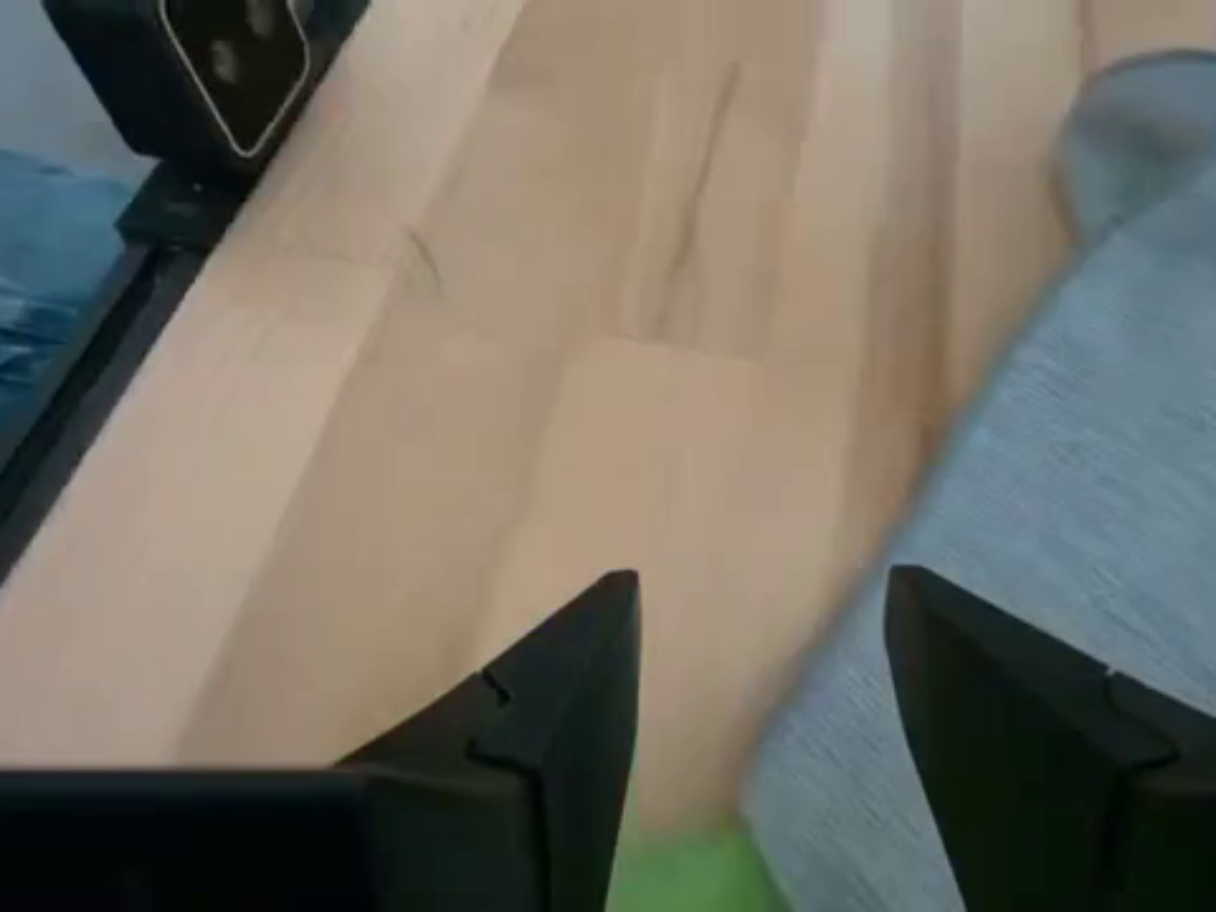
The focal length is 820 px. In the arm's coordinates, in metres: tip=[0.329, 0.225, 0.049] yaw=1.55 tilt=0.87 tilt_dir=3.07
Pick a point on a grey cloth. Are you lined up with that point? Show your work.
Grey cloth: pixel (1204, 497)
Where the gripper would land if lowered vertically: (714, 703)
Offset right in the picture ≈ 0.115 m
Offset up in the picture ≈ 0.048 m
Picture right, in the arm's axes = (cos(yaw), sin(yaw)) = (cos(1.55), sin(1.55)) = (0.021, 1.000)
Picture up, in the arm's axes = (-sin(yaw), cos(yaw)) = (-1.000, 0.021)
Move = offset right × picture right + offset up × picture up = 0.115 × (0.021, 1.000) + 0.048 × (-1.000, 0.021) = (-0.046, 0.116) m
Target = tip + move = (0.329, 0.225) + (-0.046, 0.116) = (0.283, 0.341) m
Distance to move = √((-0.046)² + 0.116²) = 0.125 m
Lined up (within 0.02 m)? 0.125 ≥ 0.02, so no
